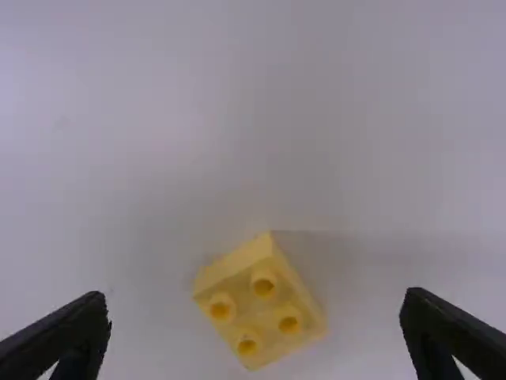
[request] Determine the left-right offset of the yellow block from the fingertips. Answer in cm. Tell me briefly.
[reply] Measured left/right from the fingertips, the yellow block sits 0.3 centimeters to the right.
